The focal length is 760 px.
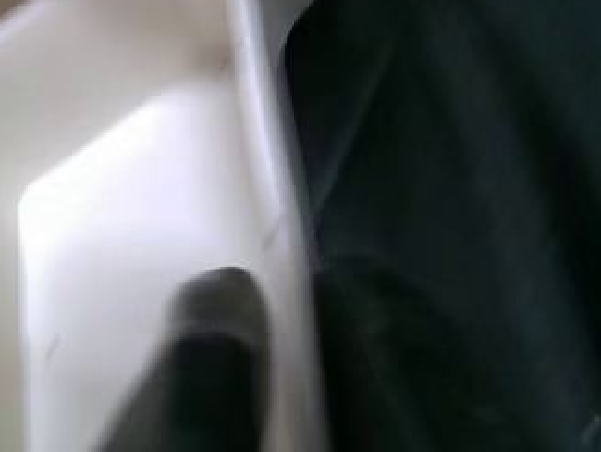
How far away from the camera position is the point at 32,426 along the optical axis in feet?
0.386

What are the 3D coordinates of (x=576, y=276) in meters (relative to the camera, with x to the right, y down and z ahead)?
(0.037, 0.007, 0.106)

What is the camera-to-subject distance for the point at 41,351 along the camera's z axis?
0.124m

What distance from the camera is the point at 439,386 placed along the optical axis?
0.068 m

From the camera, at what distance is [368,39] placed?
0.126 m

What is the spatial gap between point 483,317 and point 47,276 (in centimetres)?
7.3

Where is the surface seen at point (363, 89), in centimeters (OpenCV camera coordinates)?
(1.0, -2.2, 12.4)

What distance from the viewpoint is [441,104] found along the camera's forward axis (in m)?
0.119

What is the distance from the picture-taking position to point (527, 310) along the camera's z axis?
106 mm

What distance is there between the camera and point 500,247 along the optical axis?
110 millimetres

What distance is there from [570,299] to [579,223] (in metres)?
0.011

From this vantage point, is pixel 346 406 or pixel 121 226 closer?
pixel 346 406

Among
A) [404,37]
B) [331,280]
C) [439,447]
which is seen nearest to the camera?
[439,447]

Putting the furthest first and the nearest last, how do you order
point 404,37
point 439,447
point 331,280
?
point 404,37
point 331,280
point 439,447

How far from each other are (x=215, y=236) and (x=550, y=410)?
0.055 m

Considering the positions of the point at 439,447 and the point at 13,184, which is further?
the point at 13,184

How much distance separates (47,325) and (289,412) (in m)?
0.063

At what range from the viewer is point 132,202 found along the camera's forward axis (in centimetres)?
13.0

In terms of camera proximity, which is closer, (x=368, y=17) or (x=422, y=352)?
(x=422, y=352)

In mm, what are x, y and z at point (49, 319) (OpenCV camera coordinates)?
(-43, 16, 126)

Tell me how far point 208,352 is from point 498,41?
0.075 m

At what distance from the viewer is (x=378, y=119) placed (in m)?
0.122

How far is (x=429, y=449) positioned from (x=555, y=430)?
1.78 inches
